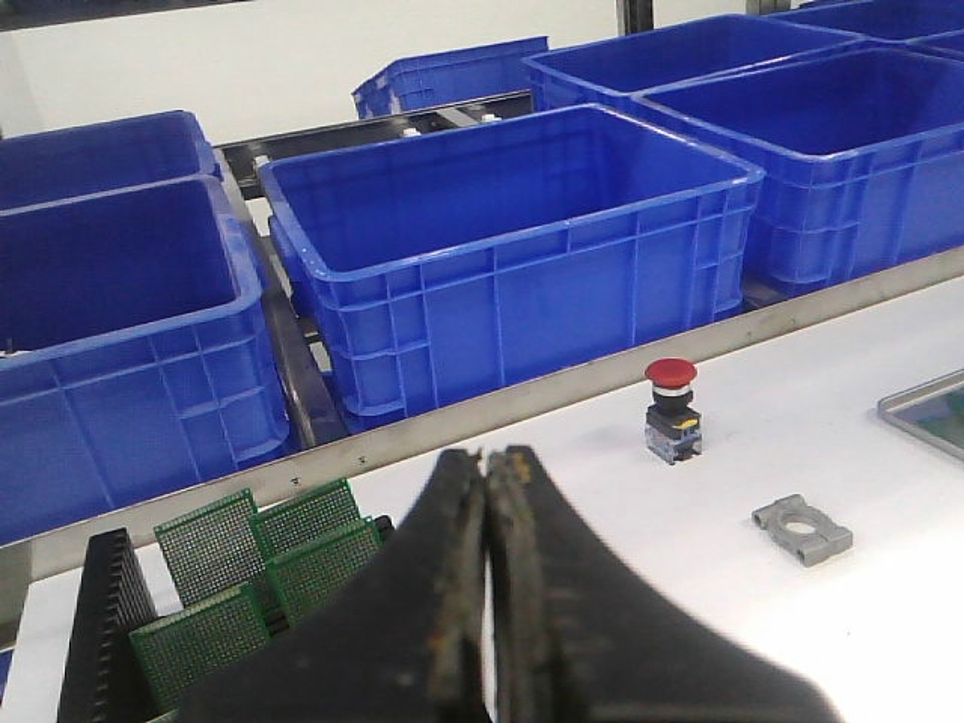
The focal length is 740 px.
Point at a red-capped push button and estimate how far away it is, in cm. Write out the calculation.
Position in the image: (668, 372)
Opposite edges: (645, 373), (696, 373)
Apparent span = 696 - 645 = 51 px
True span ≈ 3.8 cm
Distance = focal length × true span / apparent span = 740 × 3.8 / 51 = 55.1 cm
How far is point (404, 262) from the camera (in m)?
0.574
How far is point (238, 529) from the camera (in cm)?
46.3
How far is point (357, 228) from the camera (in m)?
0.869
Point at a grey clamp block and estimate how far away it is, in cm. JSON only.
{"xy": [829, 538], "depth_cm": 47.7}
